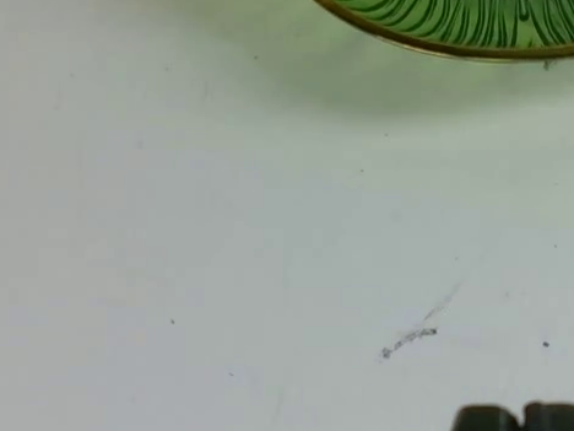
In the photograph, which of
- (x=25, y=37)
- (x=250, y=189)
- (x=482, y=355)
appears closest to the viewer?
(x=482, y=355)

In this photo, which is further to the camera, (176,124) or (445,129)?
(176,124)

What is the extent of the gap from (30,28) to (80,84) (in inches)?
1.09

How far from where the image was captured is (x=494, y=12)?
0.301 metres

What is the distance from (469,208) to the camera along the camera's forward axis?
0.308m

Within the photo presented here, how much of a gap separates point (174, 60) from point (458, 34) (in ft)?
0.325

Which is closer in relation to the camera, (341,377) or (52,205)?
(341,377)

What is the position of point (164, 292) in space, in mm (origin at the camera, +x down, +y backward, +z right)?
(23, -337, -35)

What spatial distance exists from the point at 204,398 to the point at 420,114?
101 millimetres

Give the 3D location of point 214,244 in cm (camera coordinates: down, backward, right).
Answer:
(0.9, -33.5, -2.1)

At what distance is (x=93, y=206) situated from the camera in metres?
0.352

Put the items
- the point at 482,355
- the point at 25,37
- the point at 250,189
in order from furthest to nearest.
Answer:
the point at 25,37 → the point at 250,189 → the point at 482,355

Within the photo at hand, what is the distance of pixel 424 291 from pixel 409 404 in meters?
0.031

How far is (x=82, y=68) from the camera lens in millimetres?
364

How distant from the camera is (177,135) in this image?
347mm

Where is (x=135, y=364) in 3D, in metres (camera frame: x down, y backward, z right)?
(0.043, -0.336, -0.043)

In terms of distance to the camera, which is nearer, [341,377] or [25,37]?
[341,377]

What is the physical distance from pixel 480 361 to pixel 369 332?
0.033m

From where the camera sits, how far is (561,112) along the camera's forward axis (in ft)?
0.997

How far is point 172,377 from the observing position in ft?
1.084

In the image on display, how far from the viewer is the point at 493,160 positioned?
1.011ft

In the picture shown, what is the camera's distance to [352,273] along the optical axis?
317 millimetres

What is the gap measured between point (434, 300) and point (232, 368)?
0.203 feet
